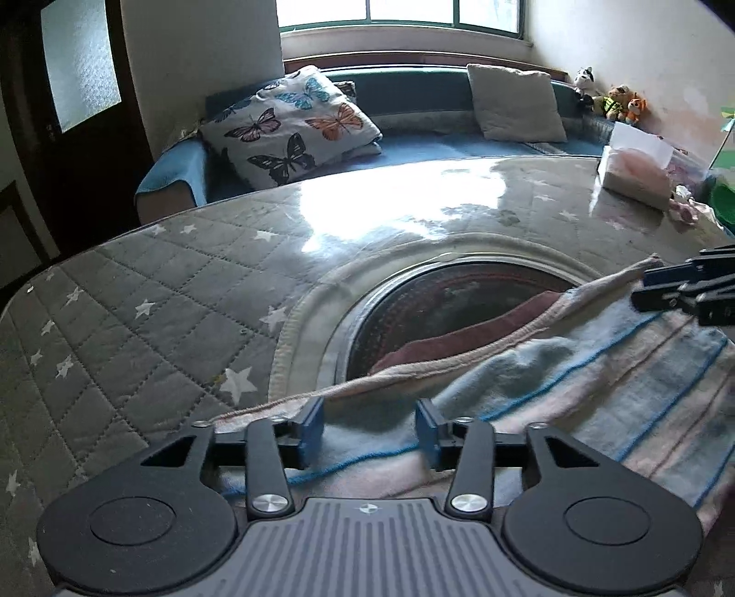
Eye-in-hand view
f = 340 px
I'd like the distance from the camera to pixel (x=326, y=273). Roughly is fine. Tell me briefly.
Answer:
The picture puts pixel (x=326, y=273) at a depth of 27 centimeters.
Give a pixel on a beige cushion, and its distance along the optical axis in cm.
Answer:
(x=514, y=104), 146 centimeters
How far from the camera would you say the dark pink cloth is? Roughly is fine. Answer in a sentence.
Answer:
The z-distance from the camera to the dark pink cloth is 22 centimeters.
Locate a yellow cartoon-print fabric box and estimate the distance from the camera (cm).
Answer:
I'd need a view that shows the yellow cartoon-print fabric box, and this one doesn't.
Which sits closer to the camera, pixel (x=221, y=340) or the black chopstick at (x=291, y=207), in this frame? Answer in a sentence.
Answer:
I don't see the black chopstick anywhere in the frame.
